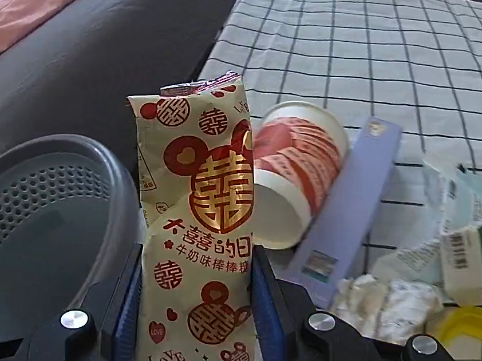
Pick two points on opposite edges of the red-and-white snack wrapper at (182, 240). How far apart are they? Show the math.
True size ≈ 3.3 cm
Endpoints: (144, 239), (252, 243)
Size in pixels = sqrt((252 - 144)^2 + (243 - 239)^2) = 108 px
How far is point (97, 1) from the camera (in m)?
0.615
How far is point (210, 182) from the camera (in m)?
0.108
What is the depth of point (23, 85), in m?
0.477
